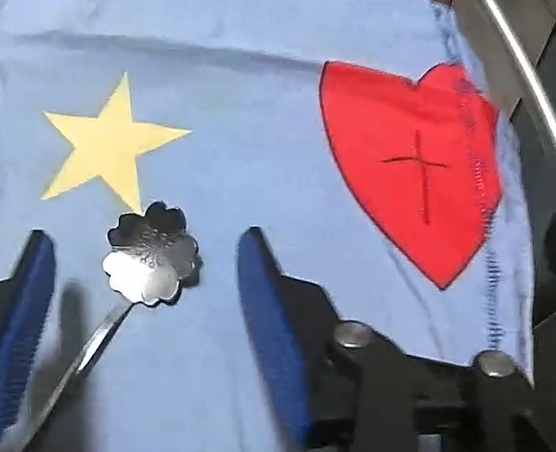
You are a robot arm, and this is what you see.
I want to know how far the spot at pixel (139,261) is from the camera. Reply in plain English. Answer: About 14 centimetres.
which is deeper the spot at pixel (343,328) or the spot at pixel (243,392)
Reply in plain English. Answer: Farther: the spot at pixel (243,392)
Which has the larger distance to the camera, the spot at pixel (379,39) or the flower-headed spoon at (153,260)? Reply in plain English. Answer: The spot at pixel (379,39) is more distant.
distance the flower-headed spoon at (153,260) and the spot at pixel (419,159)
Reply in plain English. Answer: I'd say 9 centimetres.
